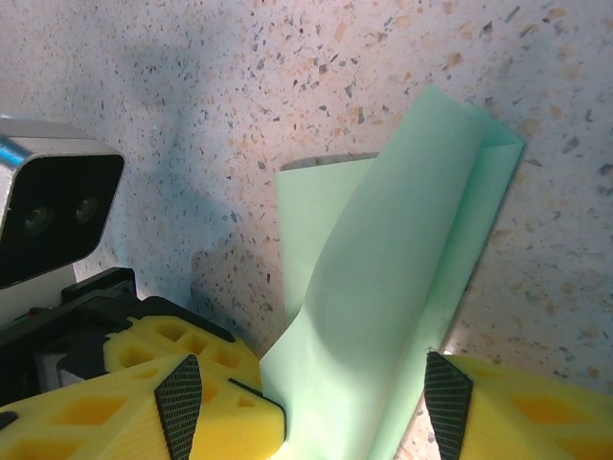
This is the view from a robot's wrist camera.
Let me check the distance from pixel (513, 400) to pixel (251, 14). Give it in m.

approx. 0.139 m

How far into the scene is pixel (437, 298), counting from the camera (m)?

approx. 0.098 m

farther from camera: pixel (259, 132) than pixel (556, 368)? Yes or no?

yes

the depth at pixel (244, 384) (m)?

approx. 0.127 m

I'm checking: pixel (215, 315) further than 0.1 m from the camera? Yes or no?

yes

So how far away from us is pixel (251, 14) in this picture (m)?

approx. 0.133 m

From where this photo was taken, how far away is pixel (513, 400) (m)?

approx. 0.067 m

